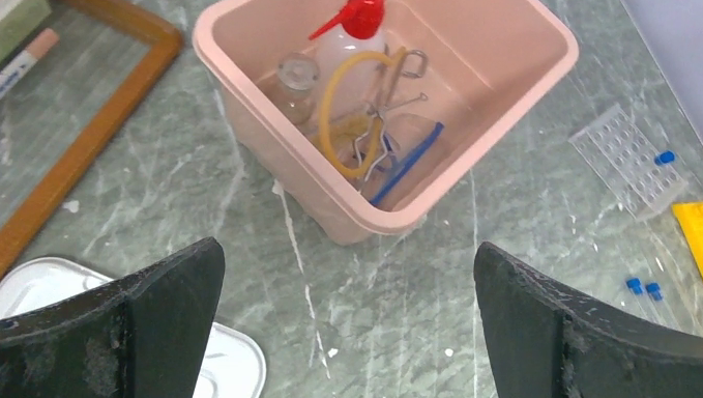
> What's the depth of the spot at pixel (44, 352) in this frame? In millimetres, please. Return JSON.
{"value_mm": 68}
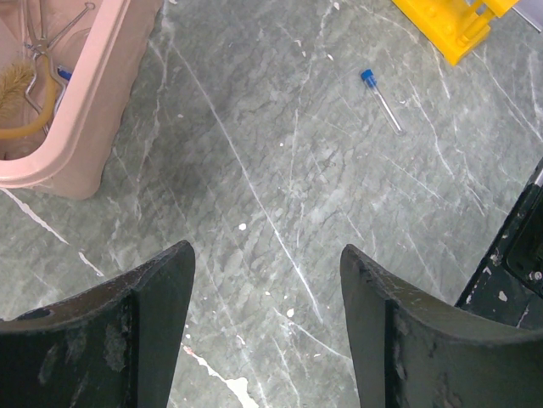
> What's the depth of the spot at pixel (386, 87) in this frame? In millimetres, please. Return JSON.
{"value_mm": 430}
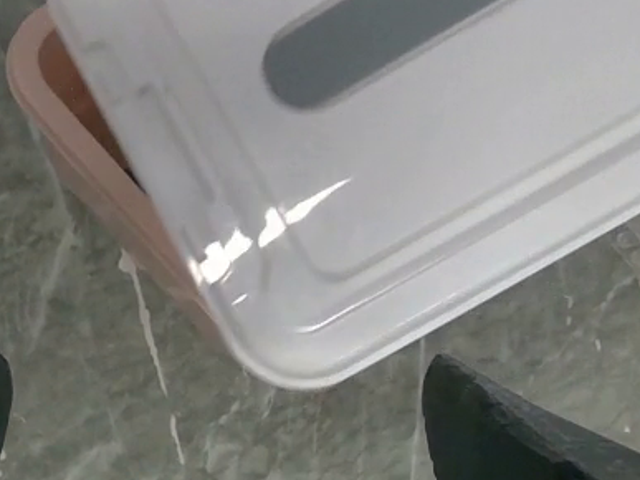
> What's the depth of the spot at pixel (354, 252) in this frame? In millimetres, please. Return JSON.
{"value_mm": 262}
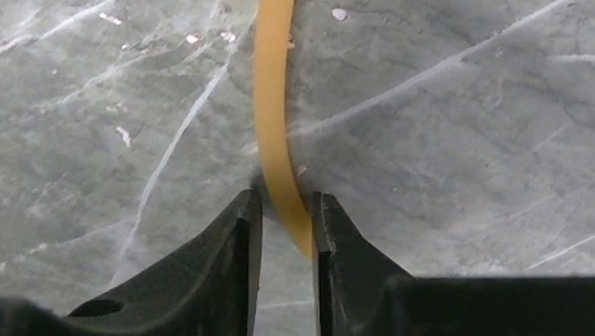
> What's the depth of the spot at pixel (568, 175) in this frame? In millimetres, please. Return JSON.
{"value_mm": 148}
